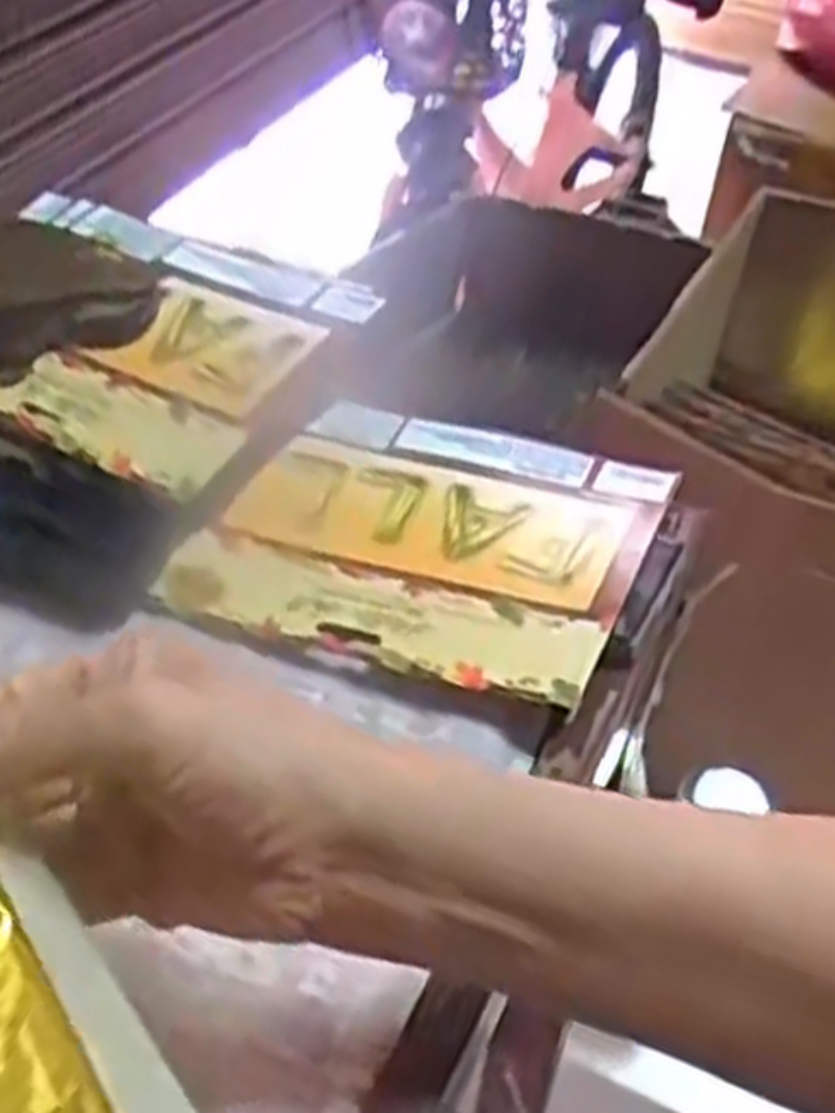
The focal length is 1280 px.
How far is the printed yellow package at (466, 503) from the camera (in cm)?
55.8
